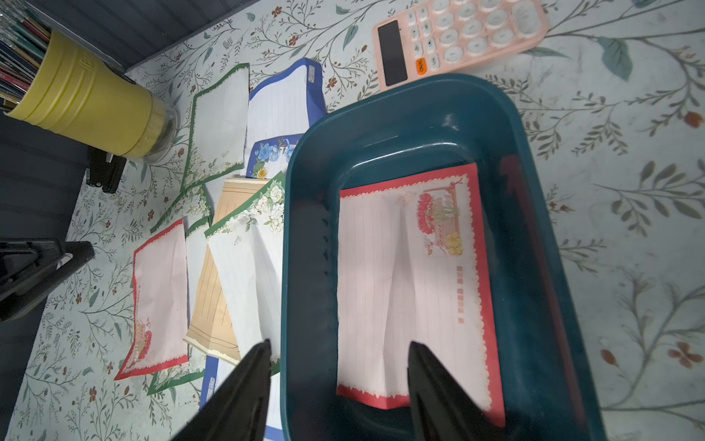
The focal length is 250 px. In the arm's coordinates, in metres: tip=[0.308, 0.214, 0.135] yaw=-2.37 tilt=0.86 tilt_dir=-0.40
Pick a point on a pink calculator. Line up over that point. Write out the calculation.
Pink calculator: pixel (446, 35)
Going straight down, the gripper lands at: (403, 329)
Gap right in the image ≈ 0.061 m
Gap up in the image ≈ 0.239 m
Image right, in the arm's axes = (cos(yaw), sin(yaw)) = (cos(-2.37), sin(-2.37)) = (-0.717, -0.697)
Image up, in the arm's axes = (-sin(yaw), cos(yaw)) = (0.697, -0.717)
Move = gap right × image right + gap up × image up = 0.061 × (-0.717, -0.697) + 0.239 × (0.697, -0.717) = (0.123, -0.214) m
Target = tip + move = (0.308, 0.214) + (0.123, -0.214) = (0.431, 0.000) m
Distance to move = √(0.123² + (-0.214)²) = 0.247 m
Lined up before moving (within 0.02 m)? 0.247 ≥ 0.02, so no
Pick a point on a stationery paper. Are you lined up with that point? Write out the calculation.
Stationery paper: pixel (412, 256)
Going straight down, the gripper lands at: (403, 329)
Gap right in the image ≈ 0.011 m
Gap up in the image ≈ 0.053 m
Image right, in the arm's axes = (cos(yaw), sin(yaw)) = (cos(-2.37), sin(-2.37)) = (-0.717, -0.697)
Image up, in the arm's axes = (-sin(yaw), cos(yaw)) = (0.697, -0.717)
Move = gap right × image right + gap up × image up = 0.011 × (-0.717, -0.697) + 0.053 × (0.697, -0.717) = (0.029, -0.046) m
Target = tip + move = (0.308, 0.214) + (0.029, -0.046) = (0.337, 0.168) m
Distance to move = √(0.029² + (-0.046)²) = 0.054 m
Lined up (within 0.02 m)? 0.054 ≥ 0.02, so no
